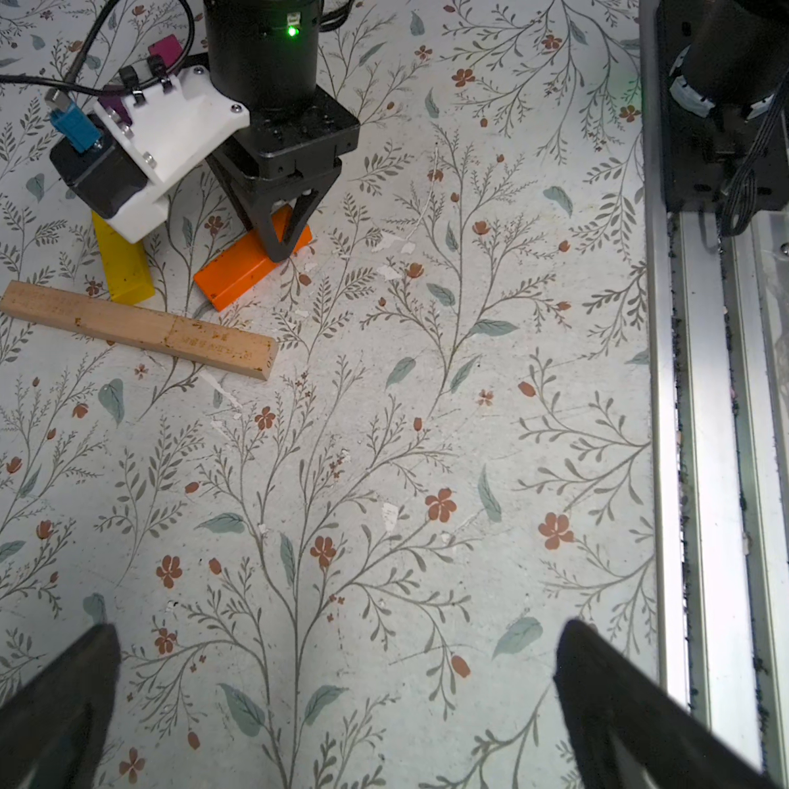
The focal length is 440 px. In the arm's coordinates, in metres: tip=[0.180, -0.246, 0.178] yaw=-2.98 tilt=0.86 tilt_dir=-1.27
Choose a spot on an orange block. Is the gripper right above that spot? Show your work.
Orange block: at (244, 264)
Where the gripper would land: (382, 606)
Offset right in the picture ≈ -0.088 m
Offset up in the picture ≈ 0.212 m
Picture right, in the arm's axes = (cos(yaw), sin(yaw)) = (cos(-2.98), sin(-2.98)) = (-0.987, -0.161)
Picture up, in the arm's axes = (-sin(yaw), cos(yaw)) = (0.161, -0.987)
Move = offset right × picture right + offset up × picture up = -0.088 × (-0.987, -0.161) + 0.212 × (0.161, -0.987) = (0.121, -0.195) m
Goal = tip + move = (0.180, -0.246) + (0.121, -0.195) = (0.301, -0.441) m
Distance to move = √(0.121² + (-0.195)²) = 0.229 m
Lined up (within 0.02 m)? 0.229 ≥ 0.02, so no
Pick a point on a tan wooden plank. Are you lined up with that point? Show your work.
Tan wooden plank: at (239, 352)
Where the gripper would land: (382, 606)
Offset right in the picture ≈ -0.087 m
Offset up in the picture ≈ 0.146 m
Picture right, in the arm's axes = (cos(yaw), sin(yaw)) = (cos(-2.98), sin(-2.98)) = (-0.987, -0.161)
Picture up, in the arm's axes = (-sin(yaw), cos(yaw)) = (0.161, -0.987)
Move = offset right × picture right + offset up × picture up = -0.087 × (-0.987, -0.161) + 0.146 × (0.161, -0.987) = (0.109, -0.130) m
Goal = tip + move = (0.180, -0.246) + (0.109, -0.130) = (0.289, -0.376) m
Distance to move = √(0.109² + (-0.130)²) = 0.170 m
Lined up (within 0.02 m)? 0.170 ≥ 0.02, so no
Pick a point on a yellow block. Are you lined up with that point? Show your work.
Yellow block: at (125, 264)
Where the gripper would land: (382, 606)
Offset right in the picture ≈ -0.179 m
Offset up in the picture ≈ 0.220 m
Picture right, in the arm's axes = (cos(yaw), sin(yaw)) = (cos(-2.98), sin(-2.98)) = (-0.987, -0.161)
Picture up, in the arm's axes = (-sin(yaw), cos(yaw)) = (0.161, -0.987)
Move = offset right × picture right + offset up × picture up = -0.179 × (-0.987, -0.161) + 0.220 × (0.161, -0.987) = (0.212, -0.188) m
Goal = tip + move = (0.180, -0.246) + (0.212, -0.188) = (0.392, -0.434) m
Distance to move = √(0.212² + (-0.188)²) = 0.283 m
Lined up (within 0.02 m)? 0.283 ≥ 0.02, so no
